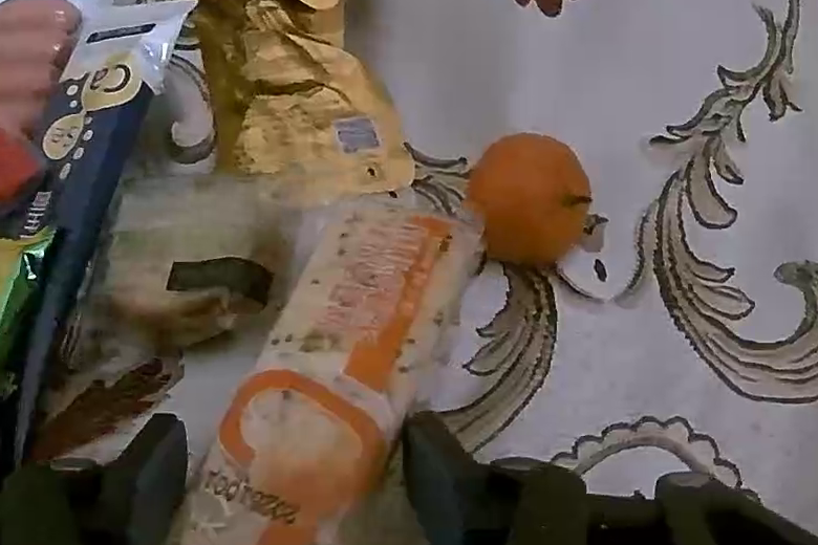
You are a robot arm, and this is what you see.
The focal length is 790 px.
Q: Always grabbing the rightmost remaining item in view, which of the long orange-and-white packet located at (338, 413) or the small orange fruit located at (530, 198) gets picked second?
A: The long orange-and-white packet
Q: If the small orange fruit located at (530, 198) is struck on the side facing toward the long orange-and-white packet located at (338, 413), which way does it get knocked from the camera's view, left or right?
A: Right
